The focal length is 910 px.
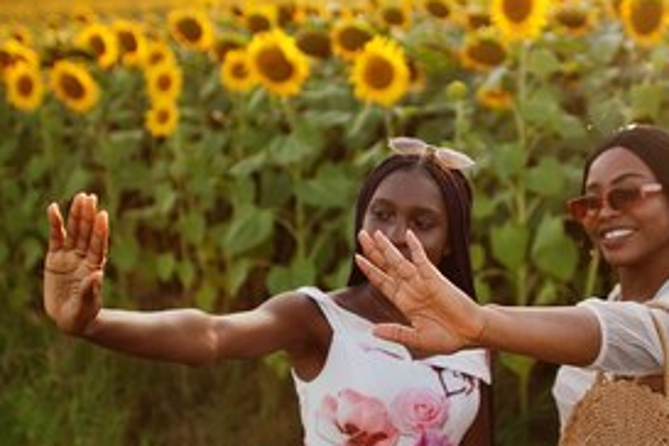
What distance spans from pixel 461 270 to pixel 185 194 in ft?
9.69

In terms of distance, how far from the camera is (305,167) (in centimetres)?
440

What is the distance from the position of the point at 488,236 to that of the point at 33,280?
3175 mm

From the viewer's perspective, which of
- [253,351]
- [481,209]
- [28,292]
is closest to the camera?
[253,351]

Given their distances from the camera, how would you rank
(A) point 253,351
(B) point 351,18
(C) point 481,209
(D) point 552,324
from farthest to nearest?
(B) point 351,18
(C) point 481,209
(A) point 253,351
(D) point 552,324

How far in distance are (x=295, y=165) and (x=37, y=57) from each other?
7.32 ft

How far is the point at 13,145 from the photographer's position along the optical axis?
19.8 ft

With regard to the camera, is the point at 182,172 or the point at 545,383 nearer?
the point at 545,383

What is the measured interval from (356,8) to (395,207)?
3.93m

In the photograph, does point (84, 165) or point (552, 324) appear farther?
point (84, 165)

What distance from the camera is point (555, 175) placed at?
3.40 meters

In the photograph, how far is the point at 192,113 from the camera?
4921 mm

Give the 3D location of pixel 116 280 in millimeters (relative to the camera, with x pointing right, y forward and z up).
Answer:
(-1235, 5564, -337)

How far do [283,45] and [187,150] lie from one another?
105cm

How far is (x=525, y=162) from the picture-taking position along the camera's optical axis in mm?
3594

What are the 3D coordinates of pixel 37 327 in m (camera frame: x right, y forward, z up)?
(-1.61, 5.38, -0.58)

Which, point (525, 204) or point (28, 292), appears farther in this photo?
point (28, 292)

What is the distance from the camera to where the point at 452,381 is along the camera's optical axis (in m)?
2.11

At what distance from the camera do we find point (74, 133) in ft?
19.3

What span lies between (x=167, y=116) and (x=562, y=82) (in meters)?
1.98

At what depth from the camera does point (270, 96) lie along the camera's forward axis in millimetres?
4650

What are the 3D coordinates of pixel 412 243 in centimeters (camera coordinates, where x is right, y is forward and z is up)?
(13, 144, -3)

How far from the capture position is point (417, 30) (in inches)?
174
